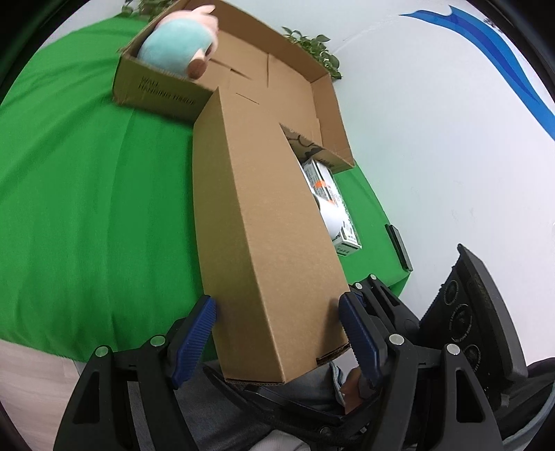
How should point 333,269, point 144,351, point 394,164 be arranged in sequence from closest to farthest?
point 144,351, point 333,269, point 394,164

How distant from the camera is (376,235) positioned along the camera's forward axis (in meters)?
0.560

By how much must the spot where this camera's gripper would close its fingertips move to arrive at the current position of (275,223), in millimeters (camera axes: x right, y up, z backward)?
(-1, 45, -3)

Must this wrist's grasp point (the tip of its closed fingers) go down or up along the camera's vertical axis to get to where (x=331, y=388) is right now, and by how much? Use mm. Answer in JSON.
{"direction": "down", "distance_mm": 245}

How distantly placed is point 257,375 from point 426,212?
2.795 feet

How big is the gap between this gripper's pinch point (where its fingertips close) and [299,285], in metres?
0.019

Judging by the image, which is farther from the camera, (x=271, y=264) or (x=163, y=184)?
(x=163, y=184)

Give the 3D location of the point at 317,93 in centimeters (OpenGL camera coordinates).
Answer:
(11.0, 40.7, -48.3)

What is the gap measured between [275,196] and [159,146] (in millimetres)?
153

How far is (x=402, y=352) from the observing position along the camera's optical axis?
65mm

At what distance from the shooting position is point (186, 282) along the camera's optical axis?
6.20 inches

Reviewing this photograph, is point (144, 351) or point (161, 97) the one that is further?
point (161, 97)

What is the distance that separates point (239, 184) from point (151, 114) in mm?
195

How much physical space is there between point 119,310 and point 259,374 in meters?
0.105

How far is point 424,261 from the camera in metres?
0.700

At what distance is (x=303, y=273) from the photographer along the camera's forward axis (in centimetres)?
12.7

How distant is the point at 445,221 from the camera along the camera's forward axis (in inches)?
24.82

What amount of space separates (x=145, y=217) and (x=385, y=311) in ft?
0.699

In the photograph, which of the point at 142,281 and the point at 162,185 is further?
the point at 162,185

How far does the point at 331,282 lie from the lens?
13.6cm

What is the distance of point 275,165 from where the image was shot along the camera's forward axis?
17.0 cm

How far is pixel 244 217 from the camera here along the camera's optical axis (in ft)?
0.401

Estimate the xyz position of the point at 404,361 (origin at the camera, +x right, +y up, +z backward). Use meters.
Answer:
(0.048, -0.046, -0.060)

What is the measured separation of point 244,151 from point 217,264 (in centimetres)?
8.9

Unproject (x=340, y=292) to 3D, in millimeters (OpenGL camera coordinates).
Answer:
(42, -35, -136)

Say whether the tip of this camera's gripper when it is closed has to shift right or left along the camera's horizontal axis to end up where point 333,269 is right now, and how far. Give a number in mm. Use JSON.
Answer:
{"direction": "right", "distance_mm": 39}

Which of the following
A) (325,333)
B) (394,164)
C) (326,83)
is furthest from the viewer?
(394,164)
